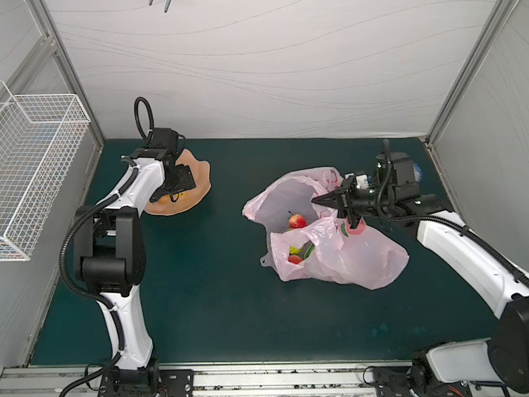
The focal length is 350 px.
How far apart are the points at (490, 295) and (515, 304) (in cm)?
4.9
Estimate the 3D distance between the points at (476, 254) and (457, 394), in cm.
43.5
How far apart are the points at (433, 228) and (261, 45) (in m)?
0.675
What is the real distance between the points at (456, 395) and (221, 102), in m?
0.970
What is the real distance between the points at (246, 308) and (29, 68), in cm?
79.3
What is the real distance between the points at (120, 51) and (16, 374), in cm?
84.3
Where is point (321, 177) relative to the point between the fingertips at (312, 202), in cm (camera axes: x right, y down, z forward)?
3.3, -5.6, 6.3
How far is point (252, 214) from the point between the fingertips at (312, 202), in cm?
16.1
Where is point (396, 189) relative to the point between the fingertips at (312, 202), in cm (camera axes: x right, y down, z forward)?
13.2, -3.7, -15.4
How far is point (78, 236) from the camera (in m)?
0.530
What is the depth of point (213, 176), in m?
1.077
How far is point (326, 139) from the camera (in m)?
1.263
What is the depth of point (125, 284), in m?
0.536
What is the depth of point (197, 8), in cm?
91.7
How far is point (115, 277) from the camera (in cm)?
53.3
